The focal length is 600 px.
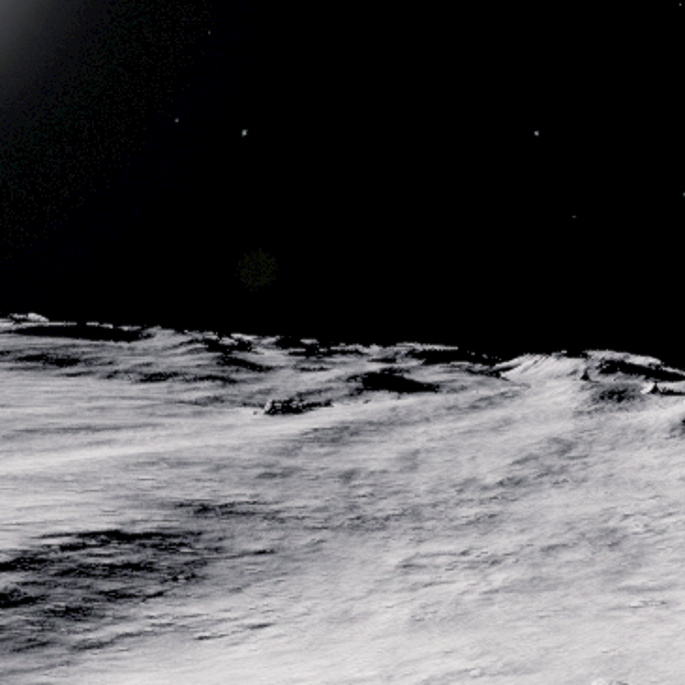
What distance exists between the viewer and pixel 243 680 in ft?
58.2

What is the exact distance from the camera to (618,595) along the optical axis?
2543cm

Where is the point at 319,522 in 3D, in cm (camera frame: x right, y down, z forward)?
(-144, 1267, 4082)

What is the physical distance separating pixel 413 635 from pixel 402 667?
3782mm

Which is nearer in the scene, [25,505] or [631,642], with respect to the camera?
[631,642]

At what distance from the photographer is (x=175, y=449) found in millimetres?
70480

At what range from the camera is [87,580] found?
2659cm

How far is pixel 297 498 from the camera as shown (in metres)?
47.6

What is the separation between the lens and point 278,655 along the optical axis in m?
20.0

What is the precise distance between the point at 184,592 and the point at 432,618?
11.2 m

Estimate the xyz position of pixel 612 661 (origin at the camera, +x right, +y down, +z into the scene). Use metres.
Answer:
(8.02, 9.53, 16.76)

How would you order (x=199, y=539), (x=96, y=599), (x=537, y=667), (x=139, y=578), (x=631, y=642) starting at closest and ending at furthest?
(x=537, y=667)
(x=631, y=642)
(x=96, y=599)
(x=139, y=578)
(x=199, y=539)

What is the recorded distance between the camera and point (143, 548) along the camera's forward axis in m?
31.7

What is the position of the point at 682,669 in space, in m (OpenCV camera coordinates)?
(9.49, 9.20, 15.67)

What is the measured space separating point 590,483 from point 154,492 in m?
37.4

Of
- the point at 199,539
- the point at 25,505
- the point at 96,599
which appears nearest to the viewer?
the point at 96,599

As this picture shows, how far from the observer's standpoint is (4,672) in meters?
18.3

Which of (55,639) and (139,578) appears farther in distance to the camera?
(139,578)

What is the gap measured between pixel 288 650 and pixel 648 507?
1386 inches

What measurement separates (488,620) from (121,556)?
1831 centimetres

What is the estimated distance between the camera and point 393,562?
109 ft

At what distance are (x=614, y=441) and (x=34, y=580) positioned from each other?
67.2 metres

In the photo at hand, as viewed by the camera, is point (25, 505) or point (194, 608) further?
point (25, 505)
